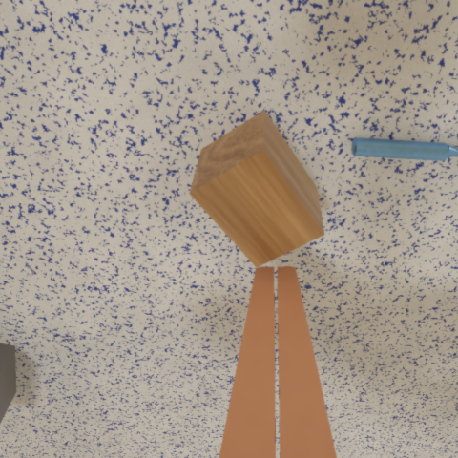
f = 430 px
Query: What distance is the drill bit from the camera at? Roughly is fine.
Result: 6 inches
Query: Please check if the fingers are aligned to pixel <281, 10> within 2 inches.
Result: No
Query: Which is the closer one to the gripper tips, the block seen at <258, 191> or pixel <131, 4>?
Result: The block seen at <258, 191>
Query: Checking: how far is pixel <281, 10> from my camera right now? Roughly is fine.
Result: 5 inches
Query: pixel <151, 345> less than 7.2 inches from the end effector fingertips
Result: Yes
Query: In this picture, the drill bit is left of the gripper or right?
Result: Right
